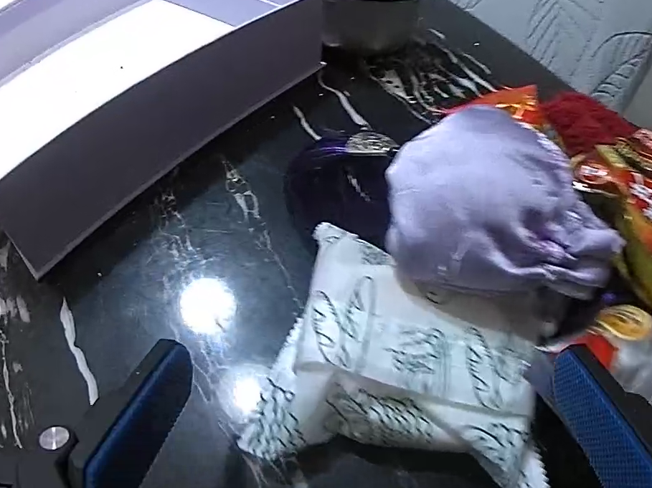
Q1. How wide does the lilac cloth pouch at pixel (487, 211) measure? Tell me briefly.
A1. Around 5.9 cm, I'd say.

Q2. Where along the depth axis is the metal bowl at pixel (360, 24), counting from the camera? Tell me briefly.
A2. Depth: 26.7 cm.

